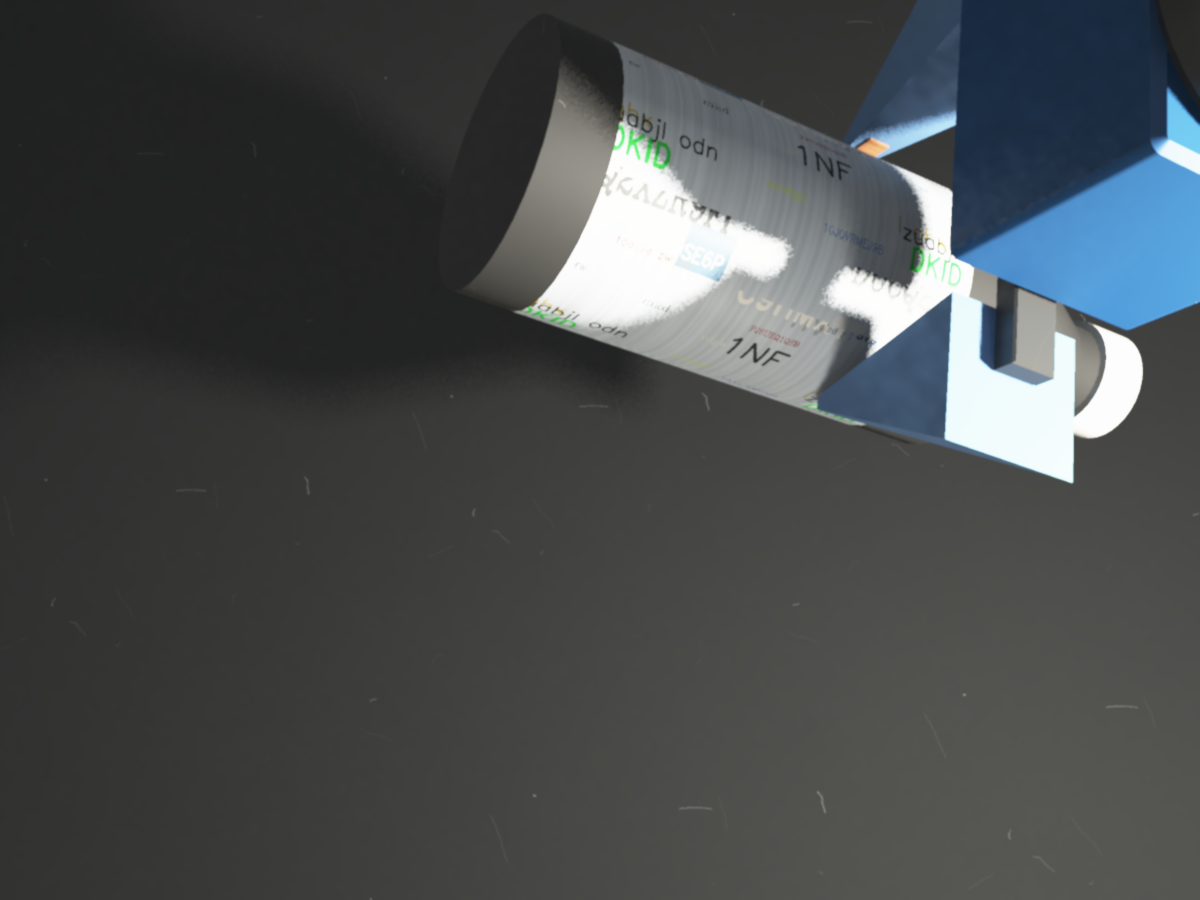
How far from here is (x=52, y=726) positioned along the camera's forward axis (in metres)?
0.560

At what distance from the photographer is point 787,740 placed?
1.831 feet

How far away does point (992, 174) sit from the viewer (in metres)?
0.250

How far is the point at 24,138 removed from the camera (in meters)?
0.674

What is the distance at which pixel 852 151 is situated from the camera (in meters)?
0.317

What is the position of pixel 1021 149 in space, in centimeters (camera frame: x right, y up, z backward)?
(7.7, 5.5, -24.5)

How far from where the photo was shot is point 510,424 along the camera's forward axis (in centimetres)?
61.4

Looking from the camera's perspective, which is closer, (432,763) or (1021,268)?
(1021,268)

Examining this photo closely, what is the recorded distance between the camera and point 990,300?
31.9cm

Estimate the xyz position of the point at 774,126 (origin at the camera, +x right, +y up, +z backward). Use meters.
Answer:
(0.039, 0.073, -0.304)

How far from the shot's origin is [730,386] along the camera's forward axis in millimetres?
621

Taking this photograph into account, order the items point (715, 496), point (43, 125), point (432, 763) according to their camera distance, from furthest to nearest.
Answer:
1. point (43, 125)
2. point (715, 496)
3. point (432, 763)

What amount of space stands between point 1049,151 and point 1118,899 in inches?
15.63

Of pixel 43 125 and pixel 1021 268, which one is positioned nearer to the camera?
pixel 1021 268

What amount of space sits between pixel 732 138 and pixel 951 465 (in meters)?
0.347

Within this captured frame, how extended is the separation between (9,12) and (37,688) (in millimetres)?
365

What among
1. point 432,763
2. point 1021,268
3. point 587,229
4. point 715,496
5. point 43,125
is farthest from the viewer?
point 43,125

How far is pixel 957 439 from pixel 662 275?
0.243 ft

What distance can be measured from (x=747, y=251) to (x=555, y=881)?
328mm

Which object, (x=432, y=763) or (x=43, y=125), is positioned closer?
(x=432, y=763)

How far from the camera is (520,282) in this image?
11.42 inches

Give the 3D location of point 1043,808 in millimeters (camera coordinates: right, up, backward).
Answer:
(181, -146, -548)

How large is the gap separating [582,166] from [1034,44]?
0.090m
